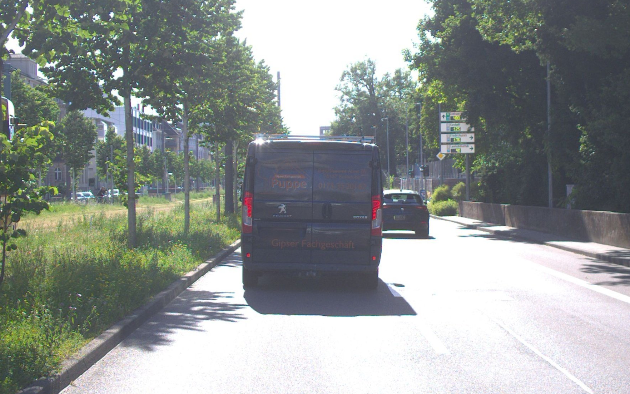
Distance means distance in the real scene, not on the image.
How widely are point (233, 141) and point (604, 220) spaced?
1535 cm

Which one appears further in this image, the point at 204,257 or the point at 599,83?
the point at 599,83

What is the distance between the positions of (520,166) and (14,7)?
41.8 metres

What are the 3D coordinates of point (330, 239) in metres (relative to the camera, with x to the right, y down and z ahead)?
(0.21, 0.57, 16.82)

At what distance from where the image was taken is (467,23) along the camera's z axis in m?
44.2

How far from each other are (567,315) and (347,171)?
3.74 meters

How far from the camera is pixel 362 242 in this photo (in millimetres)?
16829

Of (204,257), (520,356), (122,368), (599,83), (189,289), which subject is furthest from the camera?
(599,83)

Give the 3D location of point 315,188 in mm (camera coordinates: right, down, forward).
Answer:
(-1, -120, 16816)

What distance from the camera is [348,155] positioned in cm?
1684

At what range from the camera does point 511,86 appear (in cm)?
4562

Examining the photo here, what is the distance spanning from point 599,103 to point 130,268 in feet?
75.6

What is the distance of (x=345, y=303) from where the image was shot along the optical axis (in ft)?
52.3

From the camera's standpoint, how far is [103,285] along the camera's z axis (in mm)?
13871

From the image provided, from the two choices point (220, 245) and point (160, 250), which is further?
point (220, 245)

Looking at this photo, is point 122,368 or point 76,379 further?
point 122,368

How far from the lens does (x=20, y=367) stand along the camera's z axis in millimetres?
8771

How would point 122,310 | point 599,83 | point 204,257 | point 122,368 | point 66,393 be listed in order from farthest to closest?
1. point 599,83
2. point 204,257
3. point 122,310
4. point 122,368
5. point 66,393

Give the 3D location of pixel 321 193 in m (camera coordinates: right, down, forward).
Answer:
(0.09, -0.04, 16.81)

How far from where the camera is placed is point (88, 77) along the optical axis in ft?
72.8

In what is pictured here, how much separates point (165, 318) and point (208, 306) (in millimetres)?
1506

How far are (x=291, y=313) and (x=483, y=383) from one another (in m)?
5.12

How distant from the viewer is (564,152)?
41.1m
